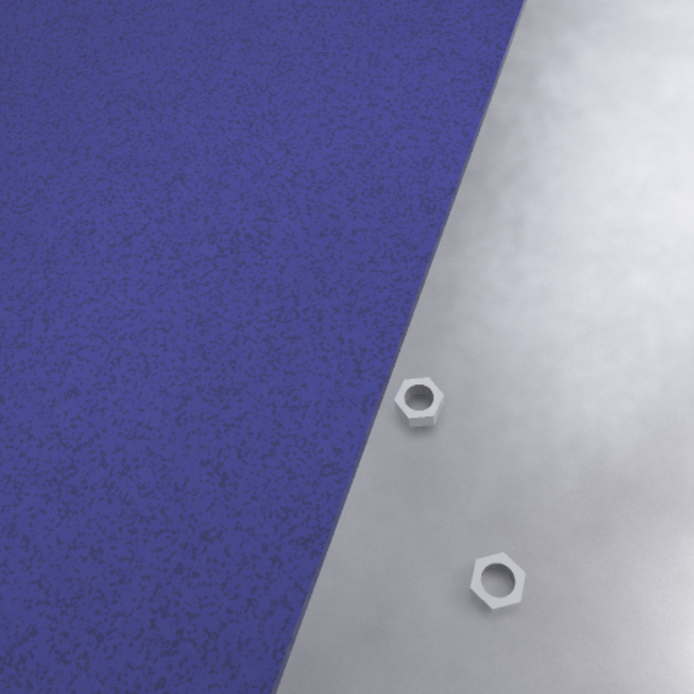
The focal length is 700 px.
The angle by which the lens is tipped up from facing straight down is 31 deg.
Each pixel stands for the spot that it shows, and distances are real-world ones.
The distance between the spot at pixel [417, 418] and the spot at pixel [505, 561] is 0.059 m.
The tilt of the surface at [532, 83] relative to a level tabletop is 0 deg.
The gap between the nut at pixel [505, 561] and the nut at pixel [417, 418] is 0.053 m.
